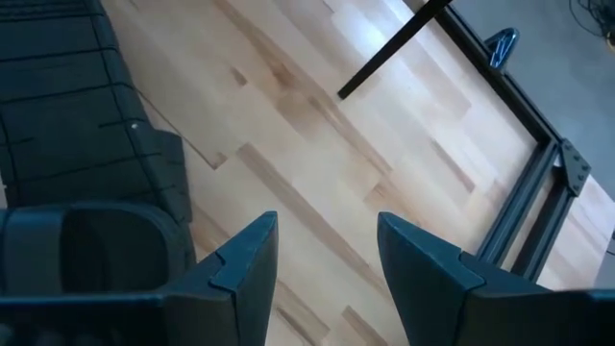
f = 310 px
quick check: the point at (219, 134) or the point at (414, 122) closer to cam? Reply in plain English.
That would be the point at (219, 134).

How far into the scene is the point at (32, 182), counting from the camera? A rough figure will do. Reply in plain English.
I'd estimate 8 in.

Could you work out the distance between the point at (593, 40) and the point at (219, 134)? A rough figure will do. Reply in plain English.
111 in

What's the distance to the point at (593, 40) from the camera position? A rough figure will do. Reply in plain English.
Its depth is about 81 in.

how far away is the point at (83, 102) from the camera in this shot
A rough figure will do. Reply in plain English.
Looks like 8 in.

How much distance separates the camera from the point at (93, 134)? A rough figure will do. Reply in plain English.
That's 8 in.

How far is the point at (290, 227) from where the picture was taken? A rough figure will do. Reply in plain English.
Close to 12 in.

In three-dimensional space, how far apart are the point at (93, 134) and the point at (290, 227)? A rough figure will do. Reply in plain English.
My estimate is 7 in.

